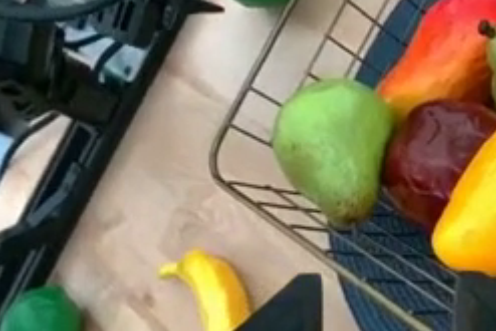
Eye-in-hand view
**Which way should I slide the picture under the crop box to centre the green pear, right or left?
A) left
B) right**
A)

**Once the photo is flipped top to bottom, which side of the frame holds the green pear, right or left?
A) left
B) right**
B)

